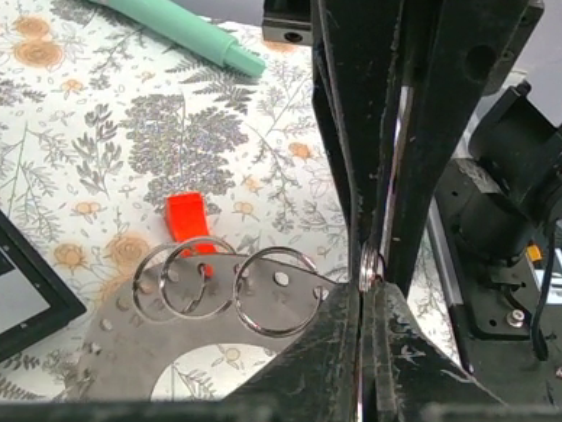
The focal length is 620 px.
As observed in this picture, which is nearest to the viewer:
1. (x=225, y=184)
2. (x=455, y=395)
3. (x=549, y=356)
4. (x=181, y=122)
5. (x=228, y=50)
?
(x=455, y=395)

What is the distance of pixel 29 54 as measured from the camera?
594 mm

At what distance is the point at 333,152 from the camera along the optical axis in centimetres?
19.3

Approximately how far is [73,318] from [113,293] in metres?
0.04

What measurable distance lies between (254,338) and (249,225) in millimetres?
104

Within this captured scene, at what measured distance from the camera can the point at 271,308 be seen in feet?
1.47

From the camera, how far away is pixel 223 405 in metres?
0.03

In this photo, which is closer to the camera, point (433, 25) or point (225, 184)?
point (433, 25)

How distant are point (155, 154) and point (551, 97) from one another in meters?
0.32

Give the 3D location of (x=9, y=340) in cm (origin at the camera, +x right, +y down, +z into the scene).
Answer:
(-15.3, 7.4, 38.3)

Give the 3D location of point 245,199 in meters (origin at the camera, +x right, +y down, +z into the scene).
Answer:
(-0.027, -0.009, 0.523)

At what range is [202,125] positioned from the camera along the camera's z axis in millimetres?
573

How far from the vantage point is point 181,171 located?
52.9cm

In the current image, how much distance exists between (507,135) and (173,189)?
0.865ft

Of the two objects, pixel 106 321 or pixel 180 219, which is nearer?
pixel 106 321

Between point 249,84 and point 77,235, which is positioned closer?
point 77,235

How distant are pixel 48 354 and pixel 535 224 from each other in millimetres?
350

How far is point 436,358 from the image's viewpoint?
91mm

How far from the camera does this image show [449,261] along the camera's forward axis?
515mm

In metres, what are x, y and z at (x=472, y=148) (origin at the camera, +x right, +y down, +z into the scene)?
(0.147, -0.048, 0.463)

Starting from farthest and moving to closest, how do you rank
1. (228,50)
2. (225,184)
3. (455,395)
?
(228,50)
(225,184)
(455,395)

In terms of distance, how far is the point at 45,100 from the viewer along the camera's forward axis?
55.7cm

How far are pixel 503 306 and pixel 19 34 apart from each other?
19.48 inches
